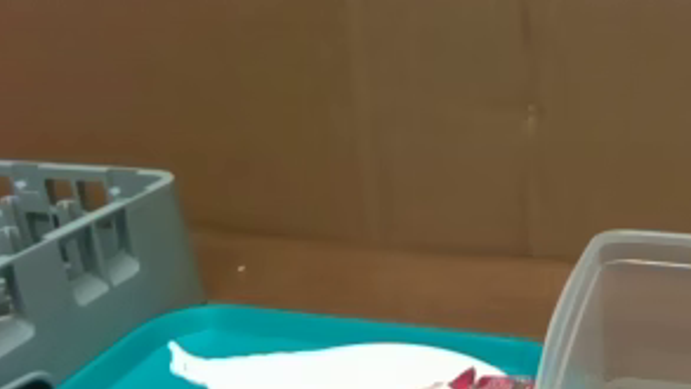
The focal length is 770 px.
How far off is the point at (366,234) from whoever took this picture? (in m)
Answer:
0.691 meters
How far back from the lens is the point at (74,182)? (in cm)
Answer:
62.9 centimeters
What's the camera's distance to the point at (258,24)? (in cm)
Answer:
67.1 centimeters
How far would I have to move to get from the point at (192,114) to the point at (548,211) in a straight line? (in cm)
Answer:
33.7 centimeters
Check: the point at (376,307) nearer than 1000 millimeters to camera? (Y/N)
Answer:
Y
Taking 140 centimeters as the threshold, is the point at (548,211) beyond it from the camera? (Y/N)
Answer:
N
